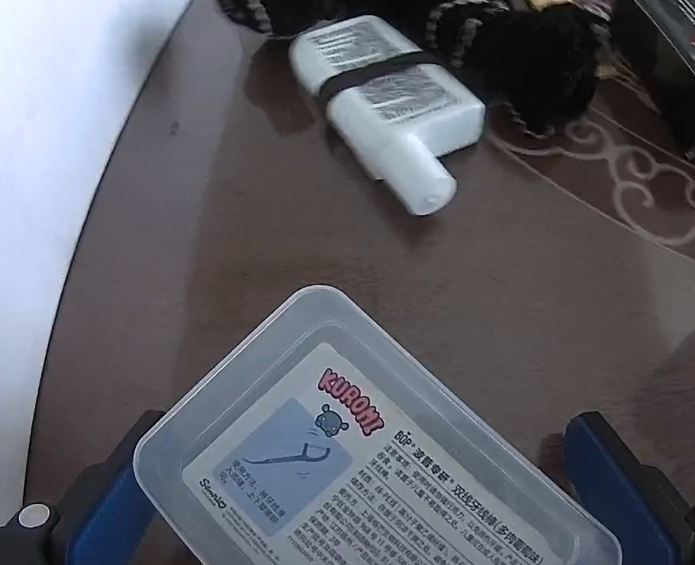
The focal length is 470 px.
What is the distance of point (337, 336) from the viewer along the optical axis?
97 mm

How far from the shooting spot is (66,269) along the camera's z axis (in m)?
0.165

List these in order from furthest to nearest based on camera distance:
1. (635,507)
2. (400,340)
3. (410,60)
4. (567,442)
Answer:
(410,60)
(400,340)
(567,442)
(635,507)

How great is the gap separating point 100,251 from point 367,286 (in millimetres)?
108

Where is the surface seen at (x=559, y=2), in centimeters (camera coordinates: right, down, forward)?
(8.7, -11.8, 15.7)

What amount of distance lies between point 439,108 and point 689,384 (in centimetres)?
12.2

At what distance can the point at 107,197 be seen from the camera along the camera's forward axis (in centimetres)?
18.3

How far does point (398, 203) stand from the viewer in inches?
6.28

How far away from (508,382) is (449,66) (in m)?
0.134

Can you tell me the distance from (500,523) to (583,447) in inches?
1.38

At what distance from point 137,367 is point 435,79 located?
145mm

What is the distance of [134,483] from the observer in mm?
89

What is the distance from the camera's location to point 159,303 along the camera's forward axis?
6.03 inches

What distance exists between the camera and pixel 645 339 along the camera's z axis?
120 millimetres

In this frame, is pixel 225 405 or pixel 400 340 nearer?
pixel 225 405

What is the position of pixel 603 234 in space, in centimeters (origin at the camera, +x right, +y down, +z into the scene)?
(8.4, -1.6, 13.9)

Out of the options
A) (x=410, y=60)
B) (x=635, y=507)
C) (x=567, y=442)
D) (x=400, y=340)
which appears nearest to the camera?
(x=635, y=507)

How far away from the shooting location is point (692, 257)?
0.426ft

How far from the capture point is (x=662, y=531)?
0.199 feet

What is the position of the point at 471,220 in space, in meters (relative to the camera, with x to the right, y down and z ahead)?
(0.041, -0.021, 0.150)

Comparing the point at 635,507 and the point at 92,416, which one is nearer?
the point at 635,507

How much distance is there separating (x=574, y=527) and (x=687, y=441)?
0.202 feet

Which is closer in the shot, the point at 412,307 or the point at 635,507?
the point at 635,507
